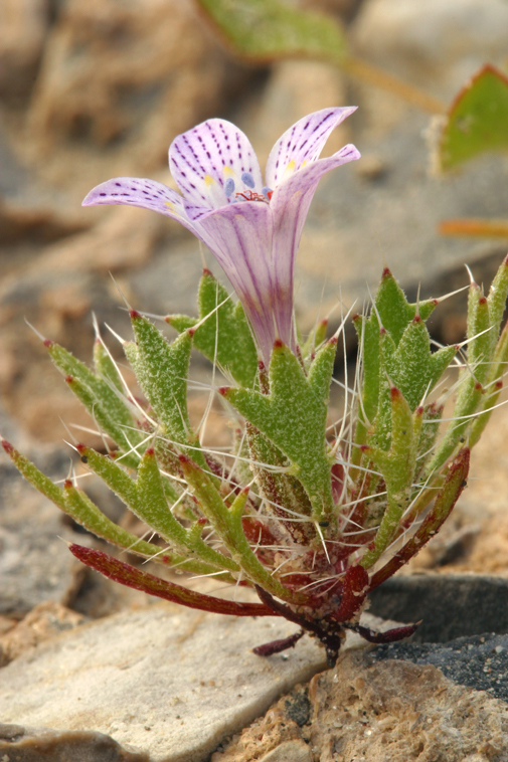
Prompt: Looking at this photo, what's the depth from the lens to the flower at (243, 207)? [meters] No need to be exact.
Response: The flower at (243, 207) has a depth from the camera of 0.07m.

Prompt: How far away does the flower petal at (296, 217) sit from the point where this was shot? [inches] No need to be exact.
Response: The distance between the lens and the flower petal at (296, 217) is 3in.

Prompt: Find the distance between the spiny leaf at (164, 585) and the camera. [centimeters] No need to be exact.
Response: In this image, the depth of the spiny leaf at (164, 585) is roughly 8cm.

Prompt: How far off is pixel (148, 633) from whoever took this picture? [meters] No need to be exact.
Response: Pixel (148, 633) sits 0.10m from the camera.

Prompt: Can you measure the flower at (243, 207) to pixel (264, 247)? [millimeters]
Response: Between the flower at (243, 207) and pixel (264, 247), the distance is 5mm.

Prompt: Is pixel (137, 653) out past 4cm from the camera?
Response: Yes

